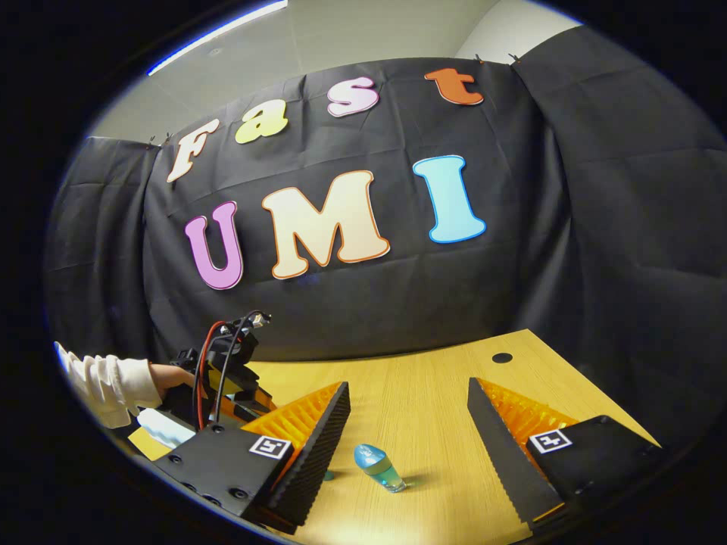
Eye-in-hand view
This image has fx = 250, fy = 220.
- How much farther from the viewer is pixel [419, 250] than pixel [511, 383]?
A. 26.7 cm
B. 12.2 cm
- A.
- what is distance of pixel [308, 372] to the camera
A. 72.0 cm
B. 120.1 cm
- A.
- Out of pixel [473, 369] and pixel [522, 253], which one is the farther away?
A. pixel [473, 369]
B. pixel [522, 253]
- B.
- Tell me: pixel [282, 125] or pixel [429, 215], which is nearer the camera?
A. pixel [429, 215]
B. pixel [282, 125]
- A.
